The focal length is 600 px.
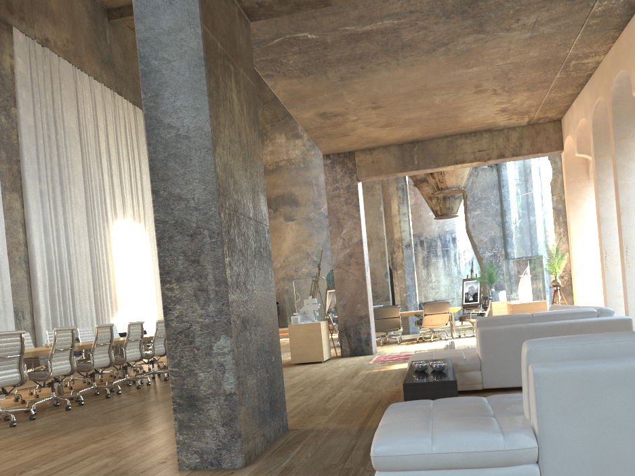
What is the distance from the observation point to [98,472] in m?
3.75

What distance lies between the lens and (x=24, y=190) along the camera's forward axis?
15.1m

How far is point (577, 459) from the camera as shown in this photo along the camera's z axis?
7.57 ft

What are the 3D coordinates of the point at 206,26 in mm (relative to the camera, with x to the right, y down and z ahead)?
(-696, -1306, 3943)

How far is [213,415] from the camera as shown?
361 cm

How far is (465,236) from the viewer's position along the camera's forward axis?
80.8 feet

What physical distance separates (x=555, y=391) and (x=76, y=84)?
18309mm

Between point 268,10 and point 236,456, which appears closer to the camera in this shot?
point 236,456

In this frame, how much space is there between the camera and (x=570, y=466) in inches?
90.9

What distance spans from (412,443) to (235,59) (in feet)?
10.2

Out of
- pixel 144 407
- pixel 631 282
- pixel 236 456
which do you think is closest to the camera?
pixel 236 456

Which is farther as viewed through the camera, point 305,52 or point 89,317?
point 89,317

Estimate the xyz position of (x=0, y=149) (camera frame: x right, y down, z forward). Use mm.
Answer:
(-7579, -2089, 14614)

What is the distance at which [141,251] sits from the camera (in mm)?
20394

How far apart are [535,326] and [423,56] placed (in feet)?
12.1

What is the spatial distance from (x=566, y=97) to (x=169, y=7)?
7.48 m

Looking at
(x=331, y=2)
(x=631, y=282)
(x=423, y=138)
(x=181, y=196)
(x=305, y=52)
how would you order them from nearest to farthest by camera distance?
(x=181, y=196), (x=331, y=2), (x=305, y=52), (x=631, y=282), (x=423, y=138)

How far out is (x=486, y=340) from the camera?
556cm

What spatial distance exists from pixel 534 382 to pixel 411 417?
0.68 metres

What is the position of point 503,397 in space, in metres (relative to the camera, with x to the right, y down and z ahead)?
(1.01, 0.86, 3.15)

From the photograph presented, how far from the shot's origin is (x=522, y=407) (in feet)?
9.21

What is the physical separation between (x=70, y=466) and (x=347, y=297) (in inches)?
300
